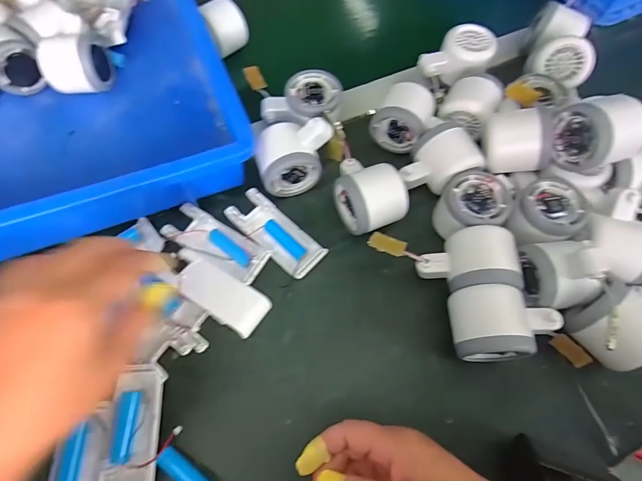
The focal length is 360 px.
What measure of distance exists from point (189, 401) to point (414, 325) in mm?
208

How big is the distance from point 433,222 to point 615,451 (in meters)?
0.237

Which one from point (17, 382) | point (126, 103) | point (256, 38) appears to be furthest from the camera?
point (256, 38)

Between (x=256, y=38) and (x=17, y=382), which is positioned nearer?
(x=17, y=382)

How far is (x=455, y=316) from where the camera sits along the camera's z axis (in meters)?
0.310

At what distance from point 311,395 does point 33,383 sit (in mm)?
201

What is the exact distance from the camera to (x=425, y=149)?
1.211 ft

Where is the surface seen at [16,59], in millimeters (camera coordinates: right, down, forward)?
(-334, -198, 399)

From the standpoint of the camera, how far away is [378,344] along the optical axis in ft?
1.101

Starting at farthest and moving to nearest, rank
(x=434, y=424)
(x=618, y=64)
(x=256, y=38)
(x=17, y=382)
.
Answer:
(x=256, y=38)
(x=618, y=64)
(x=434, y=424)
(x=17, y=382)

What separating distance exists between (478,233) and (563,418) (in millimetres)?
168

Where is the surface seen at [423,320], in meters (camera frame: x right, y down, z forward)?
(0.095, 0.074, 0.338)

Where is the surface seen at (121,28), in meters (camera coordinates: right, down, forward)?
(-0.246, -0.260, 0.448)

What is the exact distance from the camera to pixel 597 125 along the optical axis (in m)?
0.302

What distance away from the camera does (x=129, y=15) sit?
1.515 ft

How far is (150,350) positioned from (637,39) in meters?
0.693

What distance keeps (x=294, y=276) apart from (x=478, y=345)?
170 mm

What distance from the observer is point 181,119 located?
423mm

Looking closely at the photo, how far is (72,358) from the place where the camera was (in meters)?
0.194

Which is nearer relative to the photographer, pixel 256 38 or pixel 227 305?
pixel 227 305

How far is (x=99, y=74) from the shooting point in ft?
1.333

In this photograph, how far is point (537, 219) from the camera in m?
0.330

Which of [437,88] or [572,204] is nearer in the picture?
[572,204]
